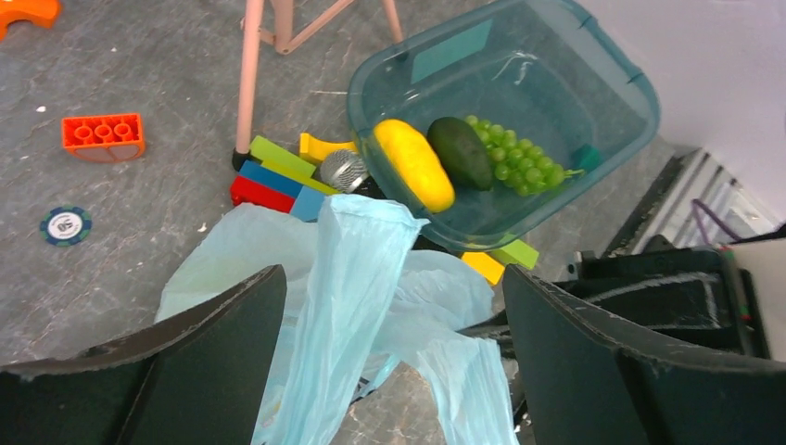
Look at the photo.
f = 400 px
Is it false that the poker chip at pixel (67, 224) sits left of the photo's centre?
=> No.
Suppose a half-photo thumbnail must exclude the poker chip at pixel (67, 224). Which half, right or left, should it show?
=> Right.
Sweeping upward from the bottom border of the picture, would the poker chip at pixel (67, 224) be reached before the green fruit at pixel (457, 144)?
=> Yes.
